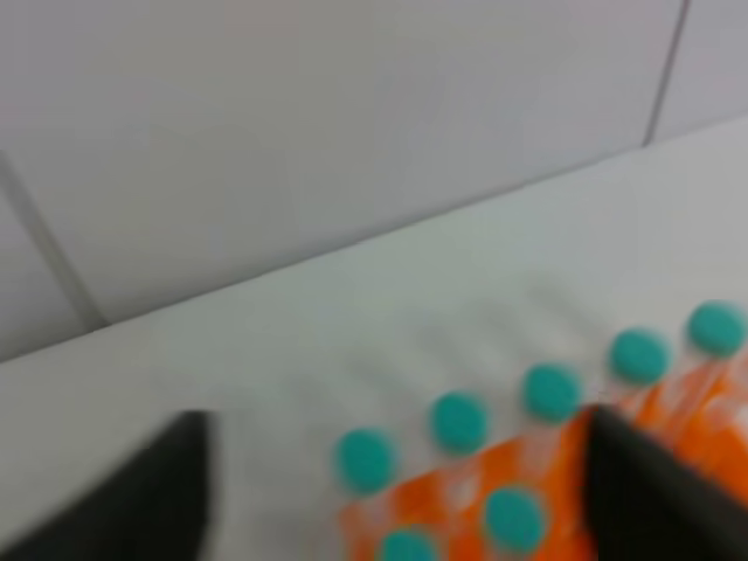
- wrist view, how much up or down to line the jaws with the test tube near column 365, row 466? (Unit: cm)
= down 6.9
- How far does the test tube near column 365, row 466 sit to either side of the jaws? (Unit: cm)
= left 0.8
- Looking down the gripper's axis, how far ahead of the tips is the test tube near column 365, row 466? (Unit: cm) Digits only.
= 8.7
